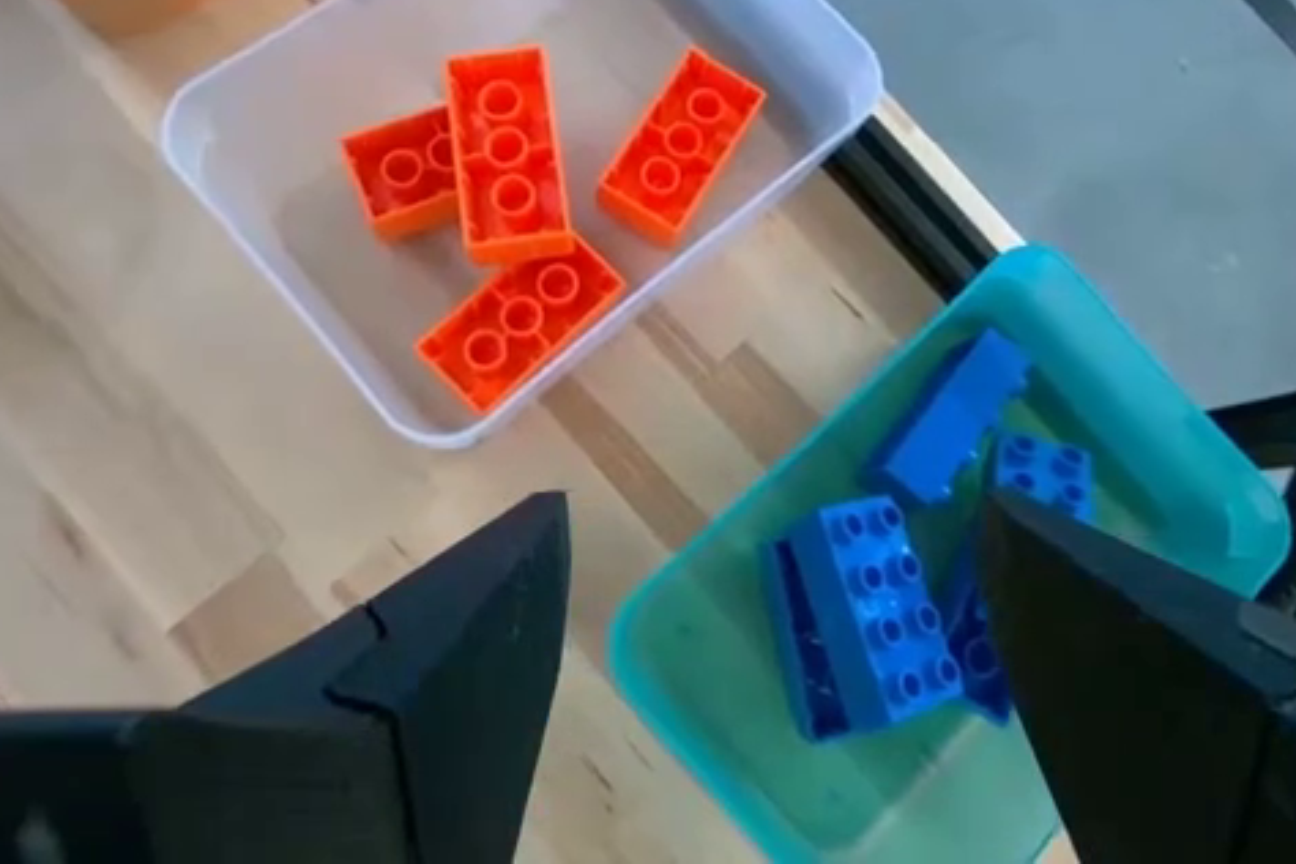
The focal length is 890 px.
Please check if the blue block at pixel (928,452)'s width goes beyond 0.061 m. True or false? false
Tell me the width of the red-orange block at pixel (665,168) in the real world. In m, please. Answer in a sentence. The width across the red-orange block at pixel (665,168) works out to 0.033 m.
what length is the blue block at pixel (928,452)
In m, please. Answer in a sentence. At full length, the blue block at pixel (928,452) measures close to 0.068 m.
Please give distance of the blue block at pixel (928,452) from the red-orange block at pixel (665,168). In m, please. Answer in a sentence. As the crow flies, the blue block at pixel (928,452) to the red-orange block at pixel (665,168) is 0.132 m.
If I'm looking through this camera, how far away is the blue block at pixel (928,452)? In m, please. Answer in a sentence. Relative to the camera, the blue block at pixel (928,452) sits at a depth of 0.291 m.
